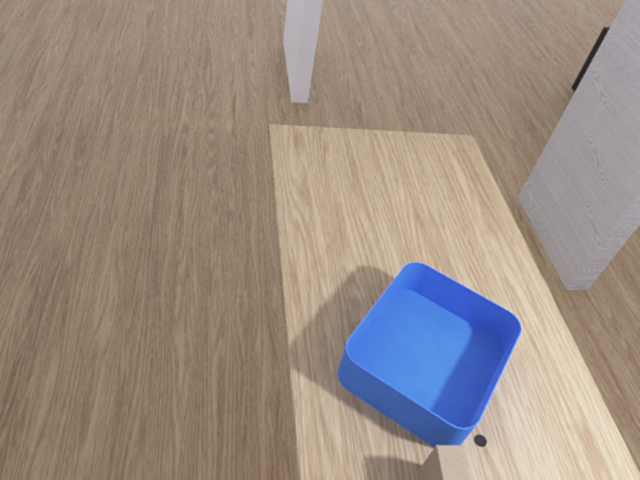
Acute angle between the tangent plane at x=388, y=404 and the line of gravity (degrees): 0
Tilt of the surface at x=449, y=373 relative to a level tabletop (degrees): 0
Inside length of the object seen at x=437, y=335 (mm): 236
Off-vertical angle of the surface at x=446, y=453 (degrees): 90
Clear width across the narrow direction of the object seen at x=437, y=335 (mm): 206
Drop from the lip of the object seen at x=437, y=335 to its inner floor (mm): 72
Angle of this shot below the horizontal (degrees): 46
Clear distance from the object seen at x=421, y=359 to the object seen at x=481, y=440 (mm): 12
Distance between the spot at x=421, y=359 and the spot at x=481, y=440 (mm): 148
